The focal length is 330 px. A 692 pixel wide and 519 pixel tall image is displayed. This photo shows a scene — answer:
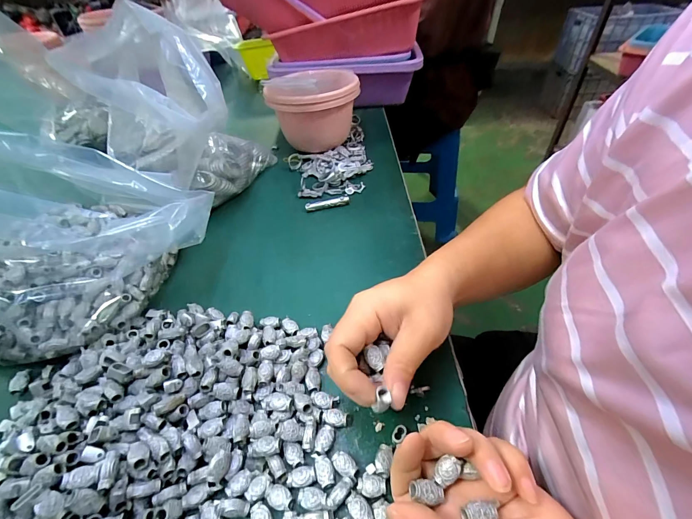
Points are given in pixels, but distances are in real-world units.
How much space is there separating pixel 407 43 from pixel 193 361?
598 millimetres

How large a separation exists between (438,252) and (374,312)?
0.331 ft

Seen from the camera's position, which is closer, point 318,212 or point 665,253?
point 665,253

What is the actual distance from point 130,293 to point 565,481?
15.21 inches

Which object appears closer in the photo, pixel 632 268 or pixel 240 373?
pixel 632 268

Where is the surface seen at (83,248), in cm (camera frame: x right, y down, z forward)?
(-26.0, -1.1, 32.3)

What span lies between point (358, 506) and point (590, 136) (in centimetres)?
30.8

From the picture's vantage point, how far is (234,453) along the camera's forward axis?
0.772ft

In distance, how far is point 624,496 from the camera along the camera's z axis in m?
0.163

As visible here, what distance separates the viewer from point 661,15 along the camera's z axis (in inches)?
63.23

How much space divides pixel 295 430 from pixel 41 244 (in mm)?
302

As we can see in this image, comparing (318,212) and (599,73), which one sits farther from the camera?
(599,73)

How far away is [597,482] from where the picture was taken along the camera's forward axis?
179 millimetres

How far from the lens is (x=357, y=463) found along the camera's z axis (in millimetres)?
233

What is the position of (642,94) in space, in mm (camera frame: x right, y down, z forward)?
(175, -97, 193)

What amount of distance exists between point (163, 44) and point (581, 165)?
451mm

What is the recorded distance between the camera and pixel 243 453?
0.772 feet

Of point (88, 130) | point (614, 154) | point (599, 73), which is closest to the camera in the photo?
point (614, 154)

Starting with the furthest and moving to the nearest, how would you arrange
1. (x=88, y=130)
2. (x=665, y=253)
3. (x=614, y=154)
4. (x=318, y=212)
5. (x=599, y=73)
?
(x=599, y=73) > (x=88, y=130) > (x=318, y=212) > (x=614, y=154) > (x=665, y=253)

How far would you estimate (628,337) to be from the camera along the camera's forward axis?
172 millimetres

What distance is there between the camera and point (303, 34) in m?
0.547

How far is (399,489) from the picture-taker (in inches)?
7.58

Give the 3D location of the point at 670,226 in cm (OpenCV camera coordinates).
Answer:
(16.5, -1.7, 16.6)
